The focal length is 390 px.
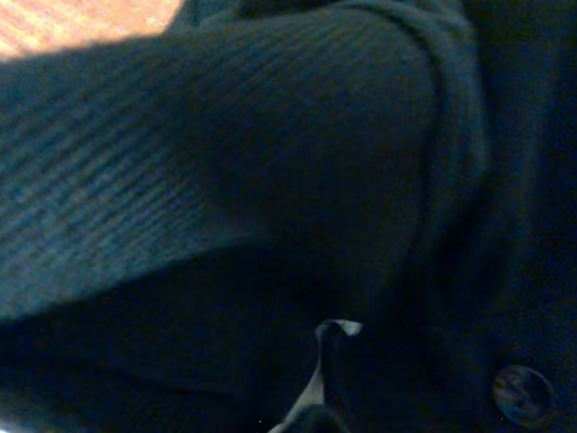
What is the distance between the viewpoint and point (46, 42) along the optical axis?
0.103 meters

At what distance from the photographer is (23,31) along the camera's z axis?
10.1 cm

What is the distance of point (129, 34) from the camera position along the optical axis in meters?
0.108

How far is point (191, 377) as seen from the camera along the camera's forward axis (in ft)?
0.223

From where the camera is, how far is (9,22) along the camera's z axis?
101mm

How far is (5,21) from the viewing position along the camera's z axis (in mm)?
100
